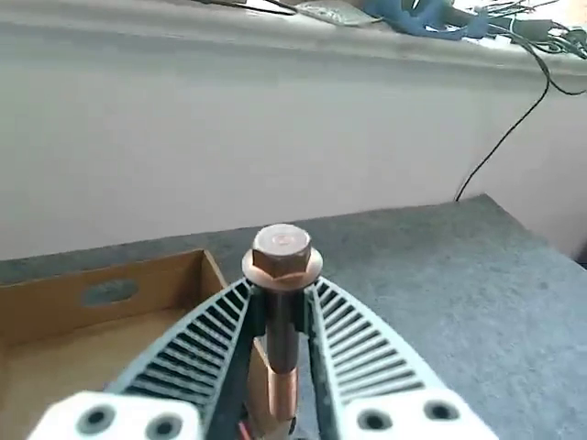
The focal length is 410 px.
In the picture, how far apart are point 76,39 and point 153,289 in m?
0.22

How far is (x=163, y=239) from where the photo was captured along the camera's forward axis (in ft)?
1.62

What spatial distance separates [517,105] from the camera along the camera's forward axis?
0.65 m

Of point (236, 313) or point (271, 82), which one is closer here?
point (236, 313)

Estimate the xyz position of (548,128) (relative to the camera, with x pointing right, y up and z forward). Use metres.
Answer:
(0.441, 0.156, 0.720)

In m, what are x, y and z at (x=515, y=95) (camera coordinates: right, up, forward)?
(0.337, 0.188, 0.633)

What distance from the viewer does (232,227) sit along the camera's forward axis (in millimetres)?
532

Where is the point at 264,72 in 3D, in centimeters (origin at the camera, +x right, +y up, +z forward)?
(-3.0, 15.3, 43.3)

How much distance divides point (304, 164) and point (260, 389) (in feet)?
0.96

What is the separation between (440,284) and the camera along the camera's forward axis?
51.8 cm

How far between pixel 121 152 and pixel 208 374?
1.231 ft

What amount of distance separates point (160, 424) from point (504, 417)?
390 mm

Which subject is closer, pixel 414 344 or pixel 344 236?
pixel 414 344

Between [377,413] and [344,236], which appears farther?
[344,236]

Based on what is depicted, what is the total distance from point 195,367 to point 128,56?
13.95 inches

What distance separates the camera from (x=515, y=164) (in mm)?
738

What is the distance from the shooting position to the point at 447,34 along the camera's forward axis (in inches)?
19.22

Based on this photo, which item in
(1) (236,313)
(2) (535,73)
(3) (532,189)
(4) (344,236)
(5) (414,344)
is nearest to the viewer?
(1) (236,313)

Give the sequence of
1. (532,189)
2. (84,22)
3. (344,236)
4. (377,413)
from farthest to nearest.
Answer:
(532,189)
(344,236)
(84,22)
(377,413)

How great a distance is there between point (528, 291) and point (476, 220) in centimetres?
16.8

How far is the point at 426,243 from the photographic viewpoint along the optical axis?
0.59m

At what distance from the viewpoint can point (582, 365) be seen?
438 millimetres

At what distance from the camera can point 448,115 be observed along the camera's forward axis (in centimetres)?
59.3
